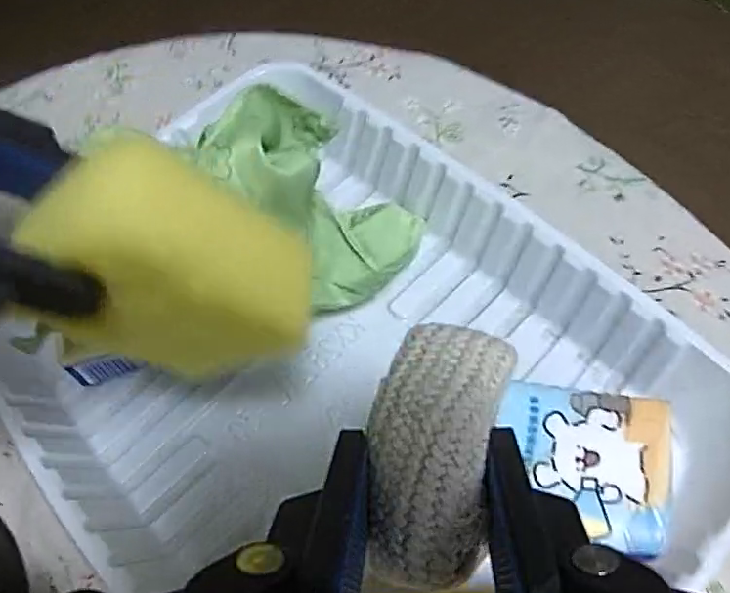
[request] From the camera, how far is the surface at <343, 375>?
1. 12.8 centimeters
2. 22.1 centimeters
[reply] 2
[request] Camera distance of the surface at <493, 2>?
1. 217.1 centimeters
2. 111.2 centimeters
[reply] 2
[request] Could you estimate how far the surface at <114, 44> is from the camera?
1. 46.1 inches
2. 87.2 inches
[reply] 1
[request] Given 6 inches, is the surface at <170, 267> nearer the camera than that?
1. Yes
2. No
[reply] 1
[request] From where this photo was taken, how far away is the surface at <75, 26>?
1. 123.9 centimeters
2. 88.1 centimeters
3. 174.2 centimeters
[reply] 1
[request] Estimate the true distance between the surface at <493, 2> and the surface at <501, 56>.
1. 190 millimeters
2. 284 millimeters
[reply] 1
